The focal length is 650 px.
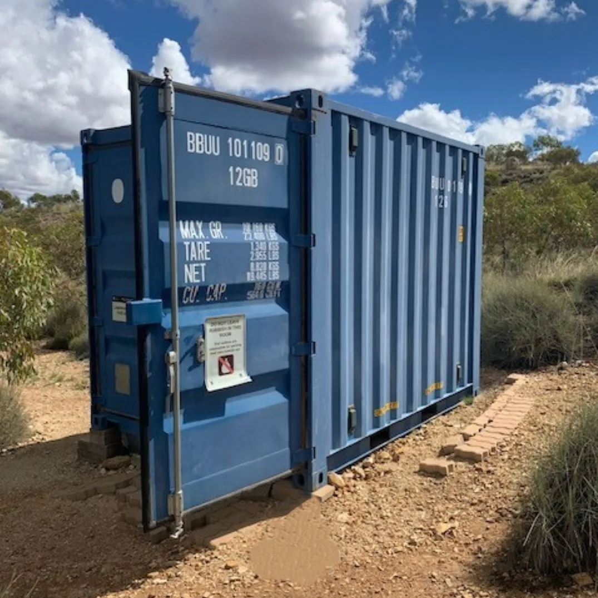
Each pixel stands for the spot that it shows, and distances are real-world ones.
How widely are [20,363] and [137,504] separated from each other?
2612 mm

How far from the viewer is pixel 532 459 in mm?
4430

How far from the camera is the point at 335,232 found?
466 centimetres

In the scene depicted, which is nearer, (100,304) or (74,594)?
(74,594)

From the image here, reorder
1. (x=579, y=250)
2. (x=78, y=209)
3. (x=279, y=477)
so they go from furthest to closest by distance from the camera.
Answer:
(x=78, y=209)
(x=579, y=250)
(x=279, y=477)

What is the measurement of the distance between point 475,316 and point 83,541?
466 cm

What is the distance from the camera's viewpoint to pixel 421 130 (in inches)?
224

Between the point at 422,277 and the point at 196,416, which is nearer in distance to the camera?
the point at 196,416

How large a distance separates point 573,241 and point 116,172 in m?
13.4

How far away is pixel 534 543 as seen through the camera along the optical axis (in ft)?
11.1

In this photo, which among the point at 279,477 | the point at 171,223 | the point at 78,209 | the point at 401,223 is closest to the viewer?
the point at 171,223

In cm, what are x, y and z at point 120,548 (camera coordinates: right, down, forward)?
(-115, 160, 416)

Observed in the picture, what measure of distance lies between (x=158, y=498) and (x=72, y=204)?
4130cm

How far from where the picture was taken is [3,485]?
532cm

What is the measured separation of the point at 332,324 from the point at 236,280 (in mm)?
1013

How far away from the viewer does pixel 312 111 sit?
4.29 m

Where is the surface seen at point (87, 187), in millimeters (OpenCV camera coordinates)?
(-1722, -909, 5281)

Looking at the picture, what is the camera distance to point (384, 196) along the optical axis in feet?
17.0

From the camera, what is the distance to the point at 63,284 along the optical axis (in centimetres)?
1384

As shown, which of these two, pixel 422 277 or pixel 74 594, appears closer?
pixel 74 594

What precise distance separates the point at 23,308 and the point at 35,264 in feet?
1.46

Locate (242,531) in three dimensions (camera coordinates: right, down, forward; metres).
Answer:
(-0.36, 1.48, 4.13)

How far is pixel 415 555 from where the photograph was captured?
3.84 meters
